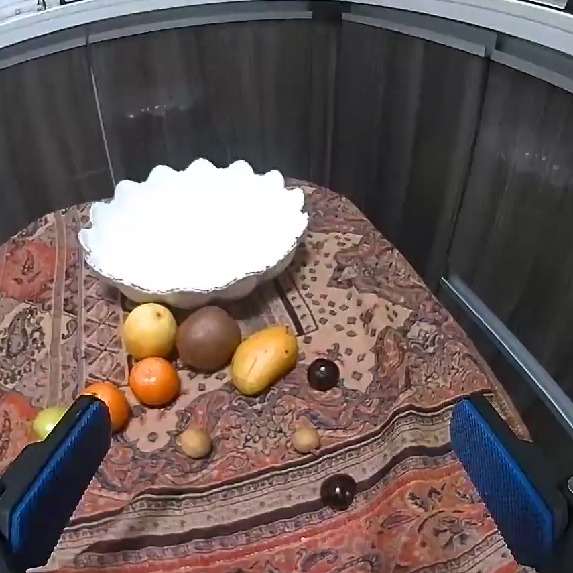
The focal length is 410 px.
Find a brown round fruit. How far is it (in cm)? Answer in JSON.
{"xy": [208, 336], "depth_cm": 37.8}
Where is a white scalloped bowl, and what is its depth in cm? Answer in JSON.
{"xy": [194, 236], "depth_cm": 55.3}
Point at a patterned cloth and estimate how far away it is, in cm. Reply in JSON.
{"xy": [216, 569], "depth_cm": 24.8}
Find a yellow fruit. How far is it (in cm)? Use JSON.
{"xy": [149, 330], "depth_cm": 37.0}
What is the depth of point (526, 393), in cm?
46.1
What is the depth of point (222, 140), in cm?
74.8
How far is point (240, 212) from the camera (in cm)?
57.9
